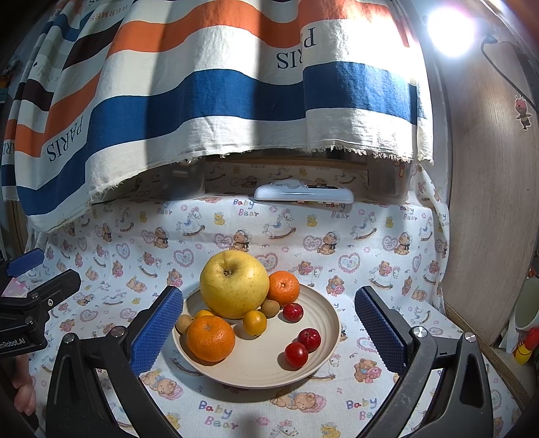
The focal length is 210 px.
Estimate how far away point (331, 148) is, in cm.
22.1
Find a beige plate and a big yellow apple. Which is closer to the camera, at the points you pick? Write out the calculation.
Beige plate: pixel (257, 364), depth ≈ 17.8 cm
Big yellow apple: pixel (234, 282), depth ≈ 21.8 cm
Compare the depths: 17.8 < 21.8
Closer: beige plate
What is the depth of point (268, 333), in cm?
22.2
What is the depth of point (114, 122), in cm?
17.2
